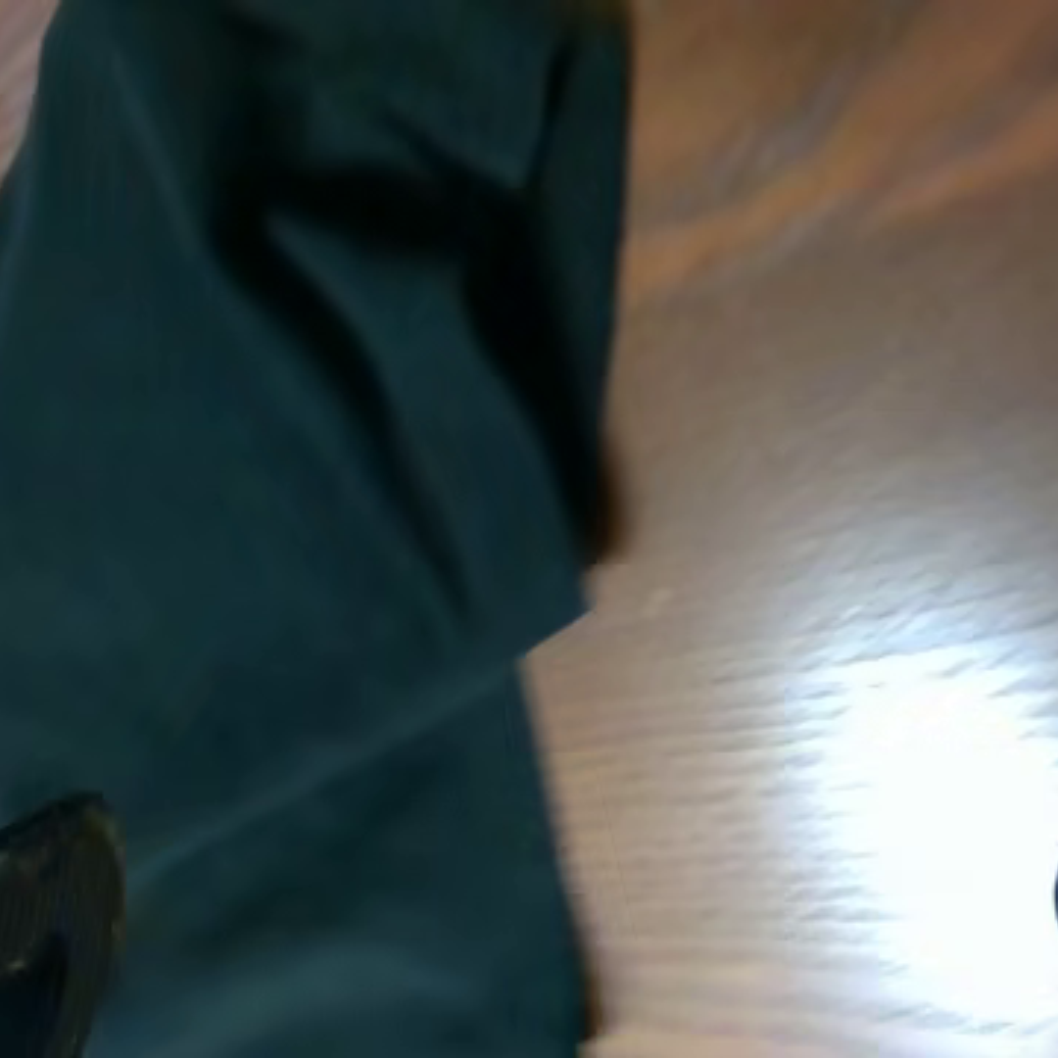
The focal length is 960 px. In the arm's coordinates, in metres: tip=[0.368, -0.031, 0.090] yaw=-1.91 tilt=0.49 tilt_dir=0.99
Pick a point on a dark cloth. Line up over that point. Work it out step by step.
Dark cloth: at (130, 504)
Spot straight below the gripper: (842, 560)
Offset right in the image ≈ -0.199 m
Offset up in the image ≈ -0.016 m, after correcting for the viewing angle (in raw pixels, the point is above the landing spot)
Image right, in the arm's axes = (cos(yaw), sin(yaw)) = (cos(-1.91), sin(-1.91)) = (-0.333, -0.943)
Image up, in the arm's axes = (-sin(yaw), cos(yaw)) = (0.943, -0.333)
Move = offset right · image right + offset up · image up = -0.199 · (-0.333, -0.943) + (-0.016) · (0.943, -0.333) = (0.051, 0.193) m
New position = tip + move = (0.368, -0.031) + (0.051, 0.193) = (0.419, 0.162) m
Length of the move = √(0.051² + 0.193²) = 0.200 m
Lined up before moving (within 0.02 m)? 0.200 ≥ 0.02, so no
